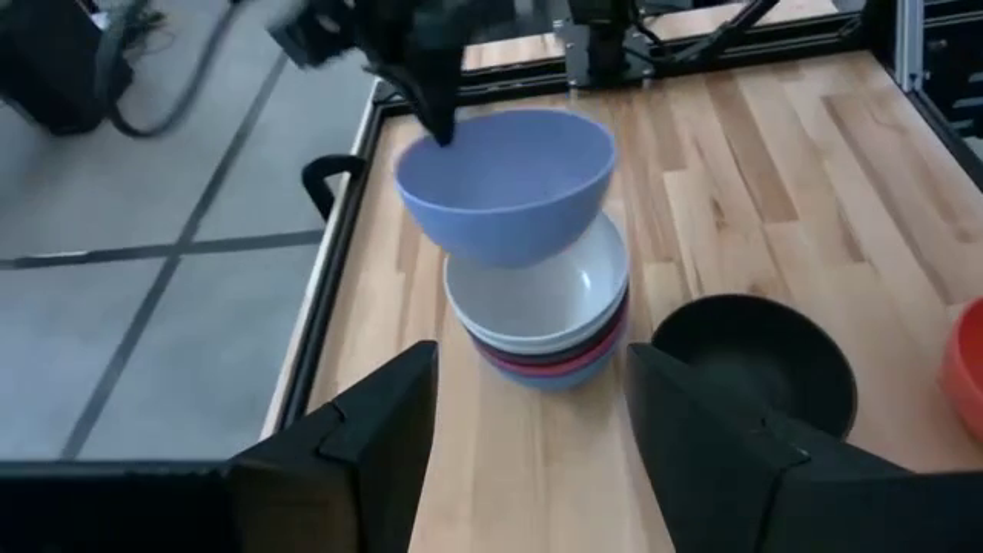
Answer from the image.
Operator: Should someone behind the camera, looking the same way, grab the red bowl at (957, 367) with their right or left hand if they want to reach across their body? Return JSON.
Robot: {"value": "left"}
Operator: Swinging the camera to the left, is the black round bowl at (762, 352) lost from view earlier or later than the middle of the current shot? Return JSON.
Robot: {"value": "earlier"}
